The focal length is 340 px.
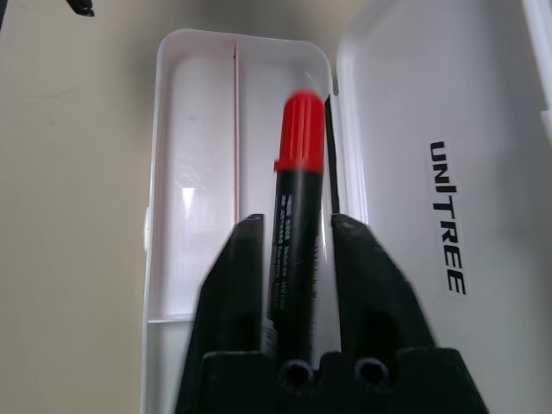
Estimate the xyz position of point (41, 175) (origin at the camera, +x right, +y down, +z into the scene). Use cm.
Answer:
(-10.4, -1.4, 15.3)

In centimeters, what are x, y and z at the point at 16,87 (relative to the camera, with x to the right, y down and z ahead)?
(-12.1, -5.6, 16.0)

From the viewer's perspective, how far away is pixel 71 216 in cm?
15.1

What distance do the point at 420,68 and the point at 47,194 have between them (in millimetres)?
167

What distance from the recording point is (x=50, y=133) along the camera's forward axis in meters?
0.158

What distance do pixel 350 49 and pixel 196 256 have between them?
12.7 cm

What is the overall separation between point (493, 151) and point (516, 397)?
0.226 ft

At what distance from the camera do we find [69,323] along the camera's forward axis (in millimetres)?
141

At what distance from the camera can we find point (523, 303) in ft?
0.298

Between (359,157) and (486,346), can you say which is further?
(359,157)

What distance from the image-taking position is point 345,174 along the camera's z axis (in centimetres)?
16.4

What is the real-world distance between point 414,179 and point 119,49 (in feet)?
0.514

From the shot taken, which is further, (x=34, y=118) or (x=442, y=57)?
(x=34, y=118)

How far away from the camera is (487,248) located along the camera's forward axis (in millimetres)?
102

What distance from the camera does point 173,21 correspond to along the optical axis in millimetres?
183

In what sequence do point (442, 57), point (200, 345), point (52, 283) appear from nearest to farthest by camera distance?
point (200, 345) → point (442, 57) → point (52, 283)

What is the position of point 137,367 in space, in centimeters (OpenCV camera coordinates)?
(-5.6, 6.8, 14.1)

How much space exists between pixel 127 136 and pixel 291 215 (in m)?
0.095

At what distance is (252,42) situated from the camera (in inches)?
7.33

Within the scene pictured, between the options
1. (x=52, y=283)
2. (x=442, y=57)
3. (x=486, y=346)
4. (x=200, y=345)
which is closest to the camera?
(x=200, y=345)

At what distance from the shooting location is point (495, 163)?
0.101 metres

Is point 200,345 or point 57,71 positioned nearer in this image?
point 200,345

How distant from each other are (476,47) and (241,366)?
4.63 inches
